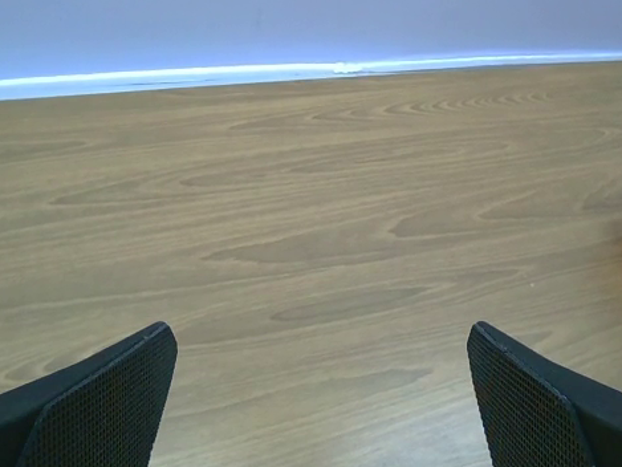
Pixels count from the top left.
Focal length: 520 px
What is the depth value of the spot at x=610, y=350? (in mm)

~486 mm.

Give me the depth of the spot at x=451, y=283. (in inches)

~20.0 in.

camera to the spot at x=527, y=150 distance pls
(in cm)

~63.1 cm.

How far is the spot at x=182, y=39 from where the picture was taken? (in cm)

~60.9 cm.

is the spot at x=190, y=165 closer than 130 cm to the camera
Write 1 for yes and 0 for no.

1

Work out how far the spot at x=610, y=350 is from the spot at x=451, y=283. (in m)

~0.170 m.

